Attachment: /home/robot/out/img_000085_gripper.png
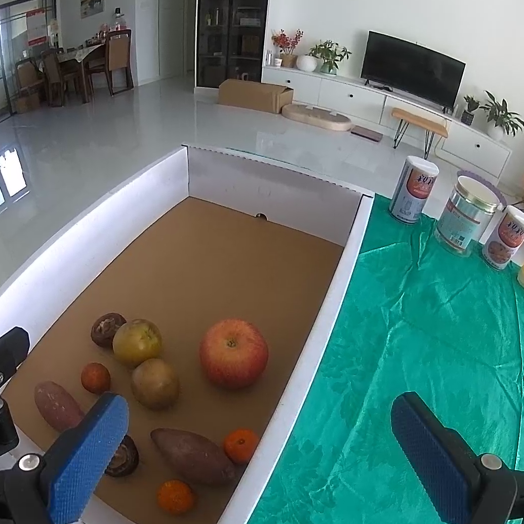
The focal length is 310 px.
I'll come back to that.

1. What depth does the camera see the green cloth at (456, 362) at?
13.3 inches
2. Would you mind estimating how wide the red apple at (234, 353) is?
2.5 inches
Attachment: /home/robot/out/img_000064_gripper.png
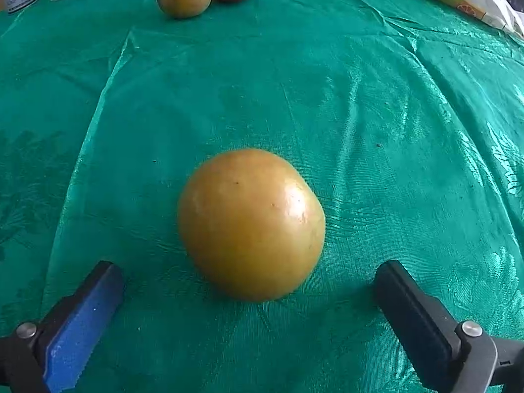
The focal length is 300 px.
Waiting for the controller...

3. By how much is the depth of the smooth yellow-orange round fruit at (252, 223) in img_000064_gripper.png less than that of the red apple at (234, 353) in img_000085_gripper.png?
7.7 inches
